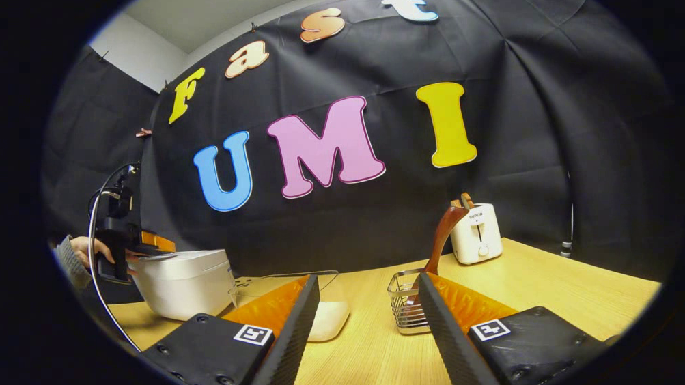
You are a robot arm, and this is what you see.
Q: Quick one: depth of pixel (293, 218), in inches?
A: about 29 inches
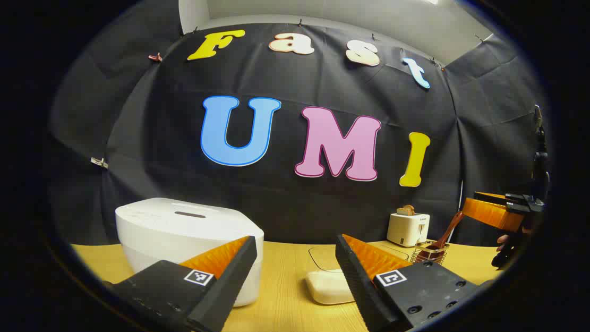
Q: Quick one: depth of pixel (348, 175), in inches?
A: about 25 inches
